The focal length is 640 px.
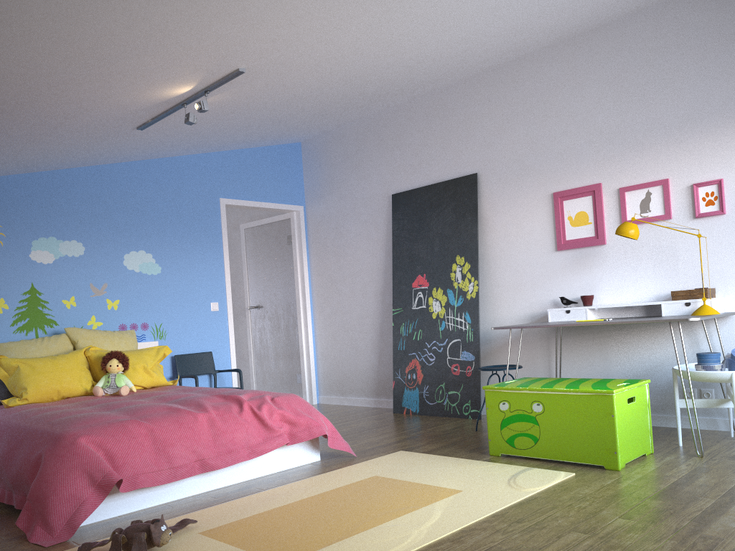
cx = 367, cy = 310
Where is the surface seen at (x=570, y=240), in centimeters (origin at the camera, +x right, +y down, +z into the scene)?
(151, -52, 471)

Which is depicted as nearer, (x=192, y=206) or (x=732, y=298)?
(x=732, y=298)

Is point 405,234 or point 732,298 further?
point 405,234

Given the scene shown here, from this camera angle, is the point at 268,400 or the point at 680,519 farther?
the point at 268,400

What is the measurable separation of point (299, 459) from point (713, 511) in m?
2.26

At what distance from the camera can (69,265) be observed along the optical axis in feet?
16.7

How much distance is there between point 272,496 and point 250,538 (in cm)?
62

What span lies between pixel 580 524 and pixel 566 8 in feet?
9.60

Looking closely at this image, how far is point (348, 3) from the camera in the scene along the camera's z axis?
2.76 metres

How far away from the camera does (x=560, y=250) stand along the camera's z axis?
15.6 ft

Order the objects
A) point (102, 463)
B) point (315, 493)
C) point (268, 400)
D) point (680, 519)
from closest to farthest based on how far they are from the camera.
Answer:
point (680, 519) → point (102, 463) → point (315, 493) → point (268, 400)

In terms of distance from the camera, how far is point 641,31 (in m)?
4.31

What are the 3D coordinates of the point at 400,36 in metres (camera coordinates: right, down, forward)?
(0.18, -1.51, 3.51)

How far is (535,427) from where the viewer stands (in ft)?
11.8

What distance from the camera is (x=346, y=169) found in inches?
252

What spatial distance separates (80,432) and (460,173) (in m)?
3.65

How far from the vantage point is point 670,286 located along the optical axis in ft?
13.9

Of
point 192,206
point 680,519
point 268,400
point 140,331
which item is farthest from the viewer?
point 192,206

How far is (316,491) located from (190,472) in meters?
0.66

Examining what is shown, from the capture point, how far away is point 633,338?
14.5 feet

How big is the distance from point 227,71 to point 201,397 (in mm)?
1857

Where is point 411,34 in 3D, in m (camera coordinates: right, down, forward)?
(0.24, -1.53, 3.52)

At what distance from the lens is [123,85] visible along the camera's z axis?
3168mm
